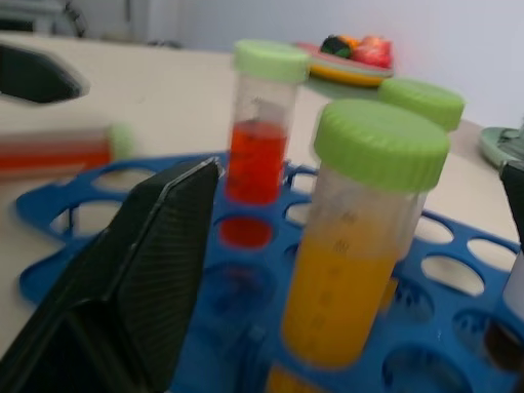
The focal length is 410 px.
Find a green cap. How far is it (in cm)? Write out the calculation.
Location: (384, 147)
Edges: (319, 125), (442, 166)
Size in the image = sqrt((442 - 319)^2 + (166 - 125)^2) = 130 px
Physical size: about 3.3 cm
Distance from the camera = focal length * physical size / size in the image = 410 * 3.3 / 130 = 10.4 cm
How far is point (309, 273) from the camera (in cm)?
11.6
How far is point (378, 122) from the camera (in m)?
0.11
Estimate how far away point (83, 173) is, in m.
0.19
